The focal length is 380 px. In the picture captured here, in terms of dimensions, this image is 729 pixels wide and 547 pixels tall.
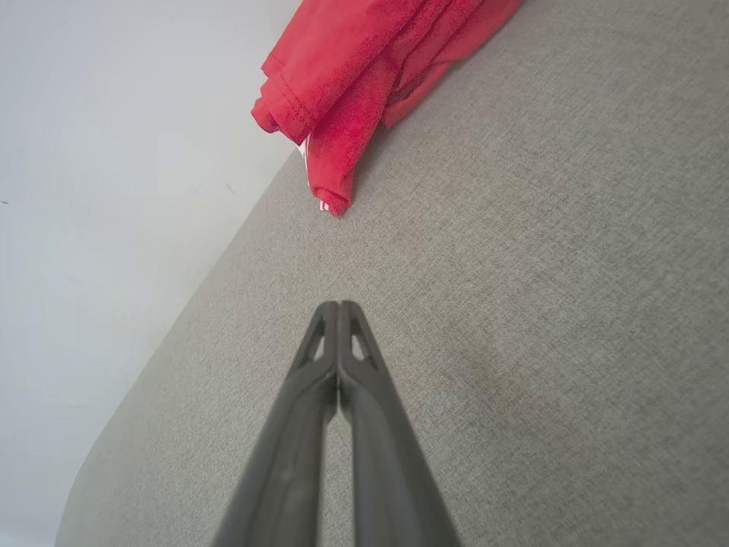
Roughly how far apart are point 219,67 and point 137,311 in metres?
0.426

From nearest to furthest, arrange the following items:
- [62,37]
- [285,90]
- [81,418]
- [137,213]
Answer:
[285,90] < [62,37] < [137,213] < [81,418]

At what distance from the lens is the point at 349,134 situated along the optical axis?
0.950 feet

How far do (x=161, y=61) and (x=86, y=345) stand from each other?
0.516m

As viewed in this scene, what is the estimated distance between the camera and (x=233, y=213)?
0.560 m

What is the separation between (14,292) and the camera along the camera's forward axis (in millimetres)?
547

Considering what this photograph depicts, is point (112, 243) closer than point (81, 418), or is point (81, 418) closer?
point (112, 243)

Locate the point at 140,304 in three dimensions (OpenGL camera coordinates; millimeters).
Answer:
(-383, -53, -619)

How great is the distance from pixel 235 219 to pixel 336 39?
0.368 m

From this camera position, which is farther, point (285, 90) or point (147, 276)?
point (147, 276)

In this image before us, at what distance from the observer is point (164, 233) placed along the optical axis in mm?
550

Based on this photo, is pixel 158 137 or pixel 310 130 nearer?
pixel 310 130

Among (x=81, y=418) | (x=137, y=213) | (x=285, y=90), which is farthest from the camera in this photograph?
(x=81, y=418)

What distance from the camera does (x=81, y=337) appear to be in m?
0.633

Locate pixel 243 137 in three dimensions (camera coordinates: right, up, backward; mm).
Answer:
(-162, 182, -493)

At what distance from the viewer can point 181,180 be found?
1.665 ft

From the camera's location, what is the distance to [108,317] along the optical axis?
0.620 meters

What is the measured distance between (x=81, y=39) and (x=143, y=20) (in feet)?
0.232

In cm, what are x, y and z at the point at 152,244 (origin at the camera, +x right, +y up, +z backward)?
(-32.5, 4.5, -55.6)

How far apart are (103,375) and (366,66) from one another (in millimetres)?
756

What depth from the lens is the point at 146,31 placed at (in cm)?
39.3

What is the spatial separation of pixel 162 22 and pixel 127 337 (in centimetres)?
51.8

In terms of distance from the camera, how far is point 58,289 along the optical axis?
0.563 m
